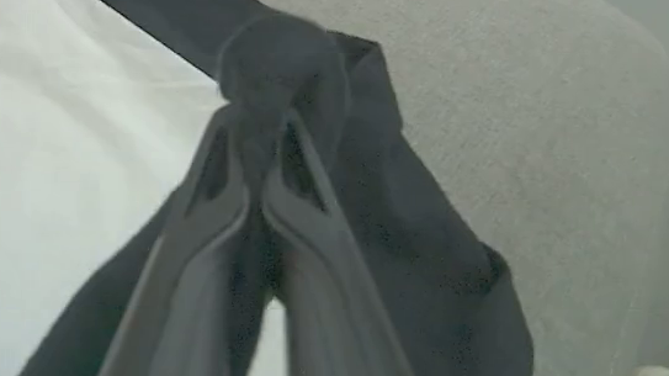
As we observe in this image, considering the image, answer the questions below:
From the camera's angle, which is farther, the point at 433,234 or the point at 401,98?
the point at 401,98

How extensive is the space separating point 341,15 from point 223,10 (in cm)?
8.3

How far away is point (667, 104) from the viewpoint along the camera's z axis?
0.43 meters

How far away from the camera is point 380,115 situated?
1.132 feet

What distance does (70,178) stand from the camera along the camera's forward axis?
0.887ft

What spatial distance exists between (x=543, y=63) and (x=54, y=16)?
319mm

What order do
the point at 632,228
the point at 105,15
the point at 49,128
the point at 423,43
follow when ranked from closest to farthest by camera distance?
1. the point at 49,128
2. the point at 105,15
3. the point at 632,228
4. the point at 423,43

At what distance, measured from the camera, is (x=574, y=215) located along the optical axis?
0.36 meters

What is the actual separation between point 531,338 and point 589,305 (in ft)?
0.14

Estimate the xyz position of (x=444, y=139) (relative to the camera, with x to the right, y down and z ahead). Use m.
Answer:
(0.061, -0.029, 0.359)

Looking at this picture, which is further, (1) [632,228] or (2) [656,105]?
(2) [656,105]

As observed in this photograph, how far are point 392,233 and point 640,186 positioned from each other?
6.73 inches

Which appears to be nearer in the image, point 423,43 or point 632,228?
point 632,228

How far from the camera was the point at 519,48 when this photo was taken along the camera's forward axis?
1.407ft

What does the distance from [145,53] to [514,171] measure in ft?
0.72

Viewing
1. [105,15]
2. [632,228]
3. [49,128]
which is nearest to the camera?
[49,128]

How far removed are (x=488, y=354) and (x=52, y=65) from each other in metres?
0.26

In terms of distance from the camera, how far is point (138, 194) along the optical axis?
0.28m

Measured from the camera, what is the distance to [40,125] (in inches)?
11.03

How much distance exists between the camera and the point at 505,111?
1.275 ft

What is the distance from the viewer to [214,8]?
36.0 centimetres

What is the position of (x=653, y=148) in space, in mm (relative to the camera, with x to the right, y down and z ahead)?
(195, -27, 407)

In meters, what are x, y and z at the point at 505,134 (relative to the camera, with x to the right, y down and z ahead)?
(0.100, -0.033, 0.377)
